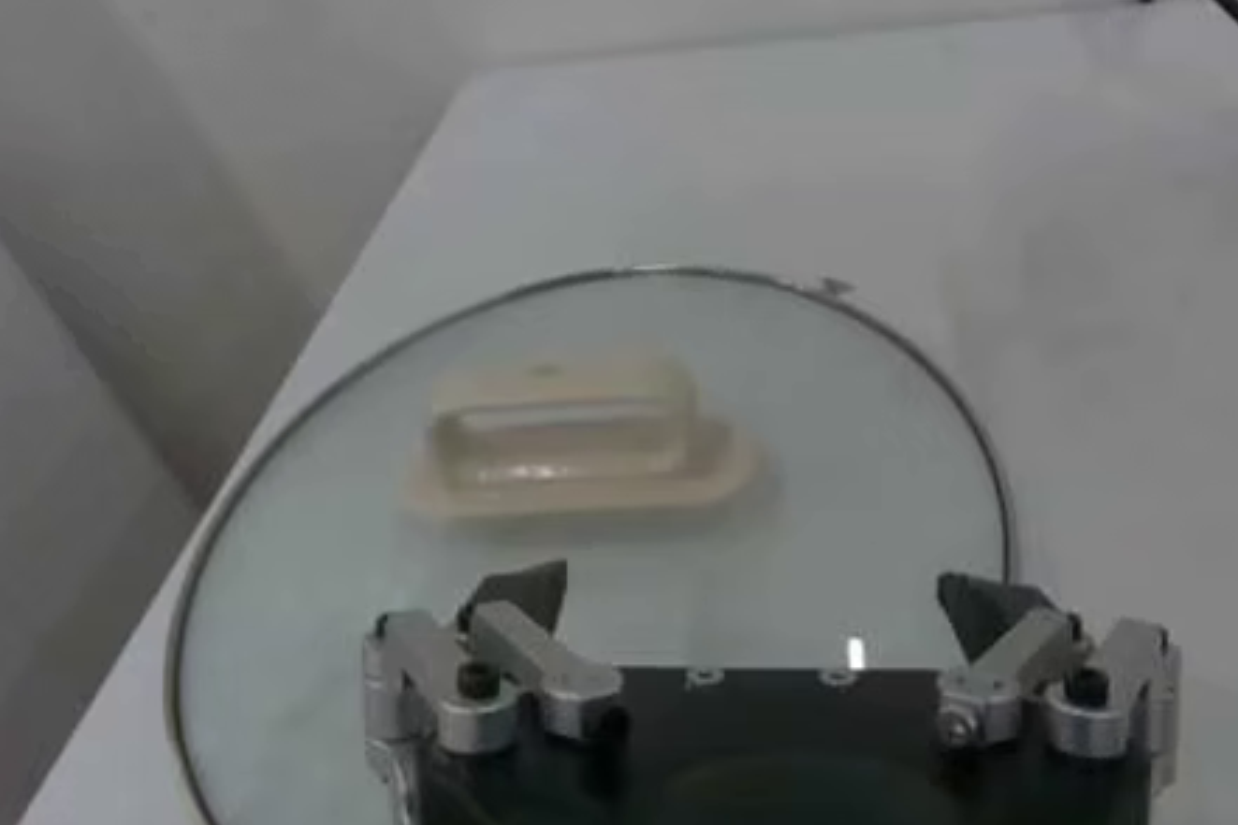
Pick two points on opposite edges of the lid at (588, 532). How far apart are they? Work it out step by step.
Real size ≈ 28.7 cm
Edges: (168, 692), (955, 393)
Size in the image = sqrt((955 - 168)^2 + (692 - 393)^2) = 842 px
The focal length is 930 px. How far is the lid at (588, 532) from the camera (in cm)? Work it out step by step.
Depth = focal length * real size / size in the image = 930 * 28.7 / 842 = 31.7 cm
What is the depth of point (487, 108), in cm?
59.0
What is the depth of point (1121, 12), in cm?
58.2
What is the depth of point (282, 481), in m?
0.357
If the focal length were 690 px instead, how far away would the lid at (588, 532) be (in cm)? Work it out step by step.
Depth = focal length * real size / size in the image = 690 * 28.7 / 842 = 23.5 cm
